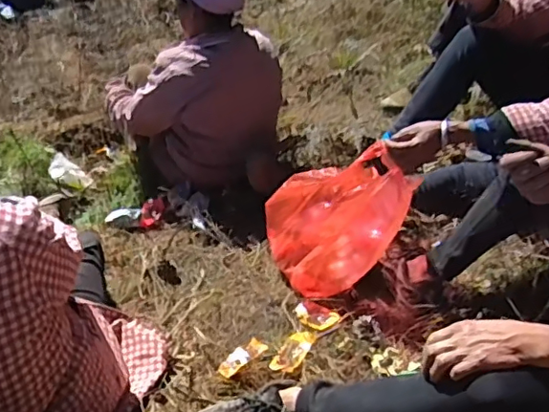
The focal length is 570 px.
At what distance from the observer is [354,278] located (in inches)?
51.92

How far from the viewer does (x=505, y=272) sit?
4.285 feet

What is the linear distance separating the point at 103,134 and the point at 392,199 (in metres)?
1.54

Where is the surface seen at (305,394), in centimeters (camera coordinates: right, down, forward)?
(5.1, 31.8, 97.3)

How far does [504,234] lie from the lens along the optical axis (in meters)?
1.30

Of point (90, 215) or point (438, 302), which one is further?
point (90, 215)

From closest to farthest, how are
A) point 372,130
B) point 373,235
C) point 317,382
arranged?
point 317,382 < point 373,235 < point 372,130

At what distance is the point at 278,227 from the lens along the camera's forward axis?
143.1cm

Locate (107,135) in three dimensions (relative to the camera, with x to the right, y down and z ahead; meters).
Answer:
(-0.754, -0.320, 2.526)

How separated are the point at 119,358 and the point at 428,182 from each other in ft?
3.06

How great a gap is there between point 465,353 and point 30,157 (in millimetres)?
1622

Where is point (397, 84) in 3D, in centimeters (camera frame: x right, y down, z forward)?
(52.3, -52.1, 249.1)

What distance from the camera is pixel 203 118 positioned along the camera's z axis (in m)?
1.57

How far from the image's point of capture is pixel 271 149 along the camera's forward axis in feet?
5.63

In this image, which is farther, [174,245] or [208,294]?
[174,245]

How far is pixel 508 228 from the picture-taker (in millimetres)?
1306

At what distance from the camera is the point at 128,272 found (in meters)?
1.47

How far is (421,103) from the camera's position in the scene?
5.177ft

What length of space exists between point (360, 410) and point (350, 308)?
459 mm

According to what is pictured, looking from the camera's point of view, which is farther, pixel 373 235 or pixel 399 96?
pixel 399 96

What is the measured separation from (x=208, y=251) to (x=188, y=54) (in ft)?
1.79

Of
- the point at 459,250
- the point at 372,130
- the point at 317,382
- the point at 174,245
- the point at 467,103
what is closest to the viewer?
the point at 317,382

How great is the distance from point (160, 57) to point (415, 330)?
3.243ft
